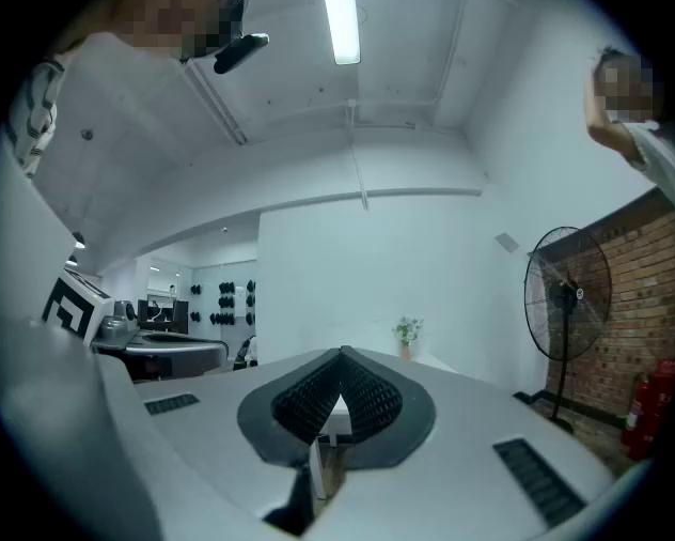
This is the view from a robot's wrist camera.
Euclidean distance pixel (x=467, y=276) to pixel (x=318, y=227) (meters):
1.34
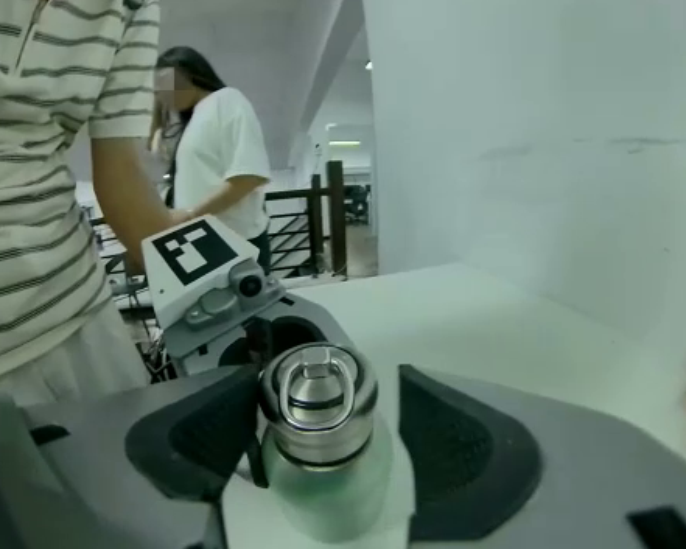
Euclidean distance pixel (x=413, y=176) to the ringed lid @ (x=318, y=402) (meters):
0.84
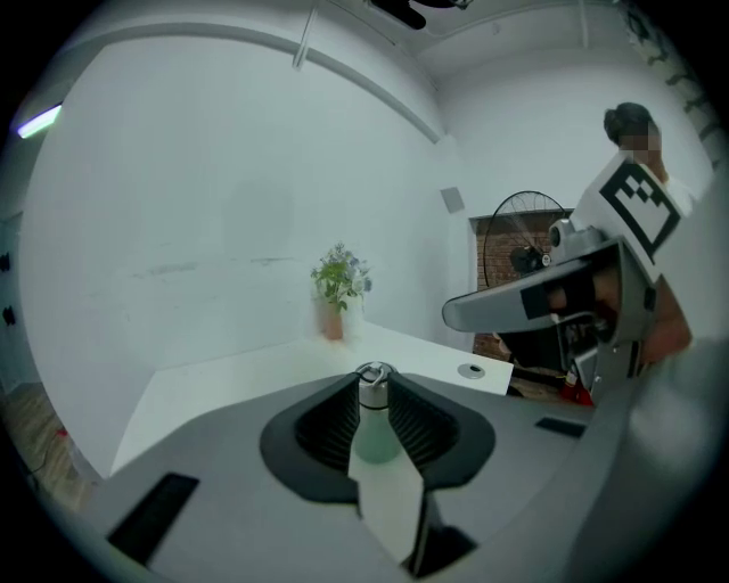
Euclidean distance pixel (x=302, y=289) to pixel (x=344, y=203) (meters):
0.39
